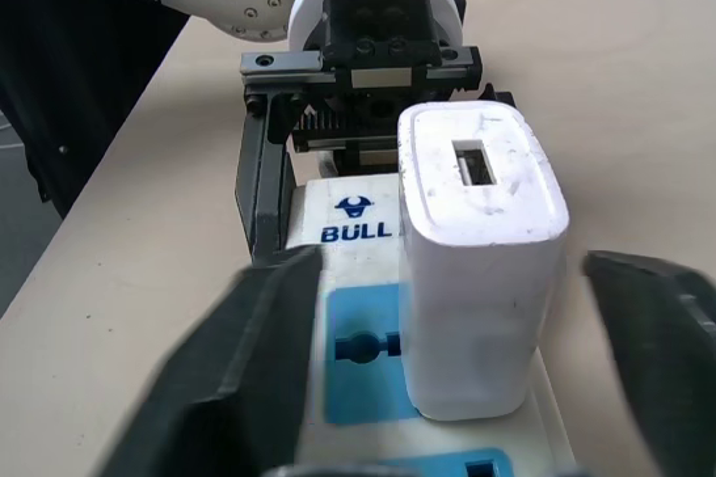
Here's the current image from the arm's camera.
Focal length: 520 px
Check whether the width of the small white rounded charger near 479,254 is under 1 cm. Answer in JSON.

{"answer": false}

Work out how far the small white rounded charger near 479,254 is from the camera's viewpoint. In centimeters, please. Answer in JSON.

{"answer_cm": 8.9}

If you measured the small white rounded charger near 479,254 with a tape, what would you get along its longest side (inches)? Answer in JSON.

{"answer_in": 2.7}

